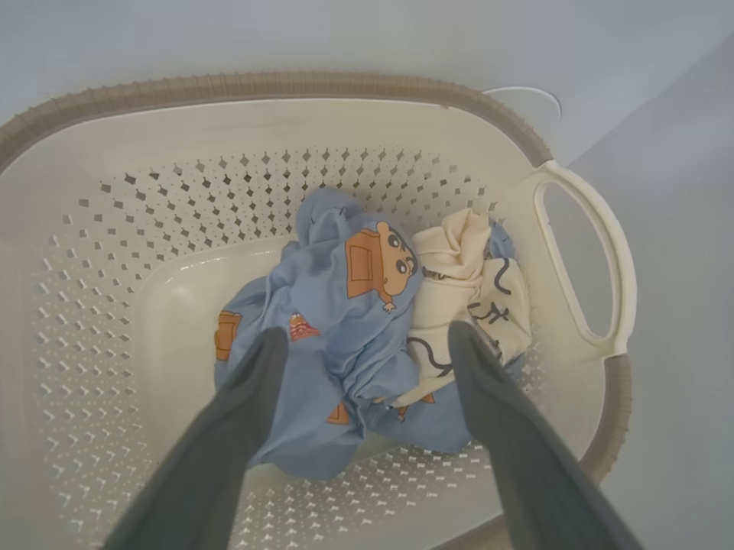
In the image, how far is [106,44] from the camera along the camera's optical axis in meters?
0.18

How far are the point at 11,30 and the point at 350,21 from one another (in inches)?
5.90

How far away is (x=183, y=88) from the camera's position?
190 mm

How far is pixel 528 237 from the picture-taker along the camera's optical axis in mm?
232

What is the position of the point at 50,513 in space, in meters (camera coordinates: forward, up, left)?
(0.150, -0.100, 0.133)

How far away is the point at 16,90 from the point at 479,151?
10.03 inches

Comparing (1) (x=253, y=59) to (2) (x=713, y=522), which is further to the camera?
(2) (x=713, y=522)

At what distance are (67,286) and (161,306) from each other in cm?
8.1

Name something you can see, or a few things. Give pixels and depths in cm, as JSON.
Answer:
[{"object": "blue garment", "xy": [334, 305], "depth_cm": 21.3}]

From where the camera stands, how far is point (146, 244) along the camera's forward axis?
10.07 inches

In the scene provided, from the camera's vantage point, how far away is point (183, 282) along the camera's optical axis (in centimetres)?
29.0

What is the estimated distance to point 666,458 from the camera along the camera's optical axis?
324 mm

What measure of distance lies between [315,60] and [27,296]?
0.18m

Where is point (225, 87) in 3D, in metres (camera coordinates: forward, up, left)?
(0.195, 0.095, 0.071)

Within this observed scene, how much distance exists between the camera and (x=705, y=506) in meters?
0.32

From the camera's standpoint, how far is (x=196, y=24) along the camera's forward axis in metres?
0.17

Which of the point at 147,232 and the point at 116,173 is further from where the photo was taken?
the point at 147,232

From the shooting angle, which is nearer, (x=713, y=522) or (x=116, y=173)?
(x=116, y=173)
